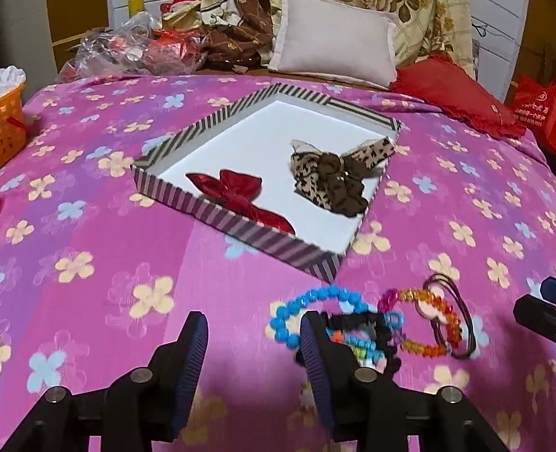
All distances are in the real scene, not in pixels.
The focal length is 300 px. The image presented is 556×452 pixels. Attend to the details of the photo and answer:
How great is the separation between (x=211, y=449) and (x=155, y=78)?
75.7 cm

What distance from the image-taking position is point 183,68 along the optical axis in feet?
2.237

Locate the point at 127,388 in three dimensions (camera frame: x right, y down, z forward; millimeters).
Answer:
(-41, 44, 64)

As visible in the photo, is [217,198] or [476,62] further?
[476,62]

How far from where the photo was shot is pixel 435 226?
11.92 inches

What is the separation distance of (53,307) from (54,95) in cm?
63.0

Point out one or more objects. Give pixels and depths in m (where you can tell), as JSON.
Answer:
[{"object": "red bow", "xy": [236, 190]}, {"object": "leopard-print bow", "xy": [337, 171], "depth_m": 0.315}, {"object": "pink flowered blanket", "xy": [63, 306], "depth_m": 0.189}, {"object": "striped box", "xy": [236, 229], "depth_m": 0.247}, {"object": "blue bead bracelet", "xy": [303, 301]}]

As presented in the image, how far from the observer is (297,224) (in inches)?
10.99

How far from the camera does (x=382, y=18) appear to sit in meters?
0.821

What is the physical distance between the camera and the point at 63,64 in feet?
3.096

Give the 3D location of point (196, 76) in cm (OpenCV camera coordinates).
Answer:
(-19.4, -37.1, 64.2)

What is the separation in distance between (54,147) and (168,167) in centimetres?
25.6

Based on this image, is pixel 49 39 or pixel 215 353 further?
pixel 49 39

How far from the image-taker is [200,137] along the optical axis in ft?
1.175

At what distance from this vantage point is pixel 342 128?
0.444 meters

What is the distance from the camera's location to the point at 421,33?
791 millimetres

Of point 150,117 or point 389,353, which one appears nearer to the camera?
point 389,353

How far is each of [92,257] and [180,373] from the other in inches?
8.14
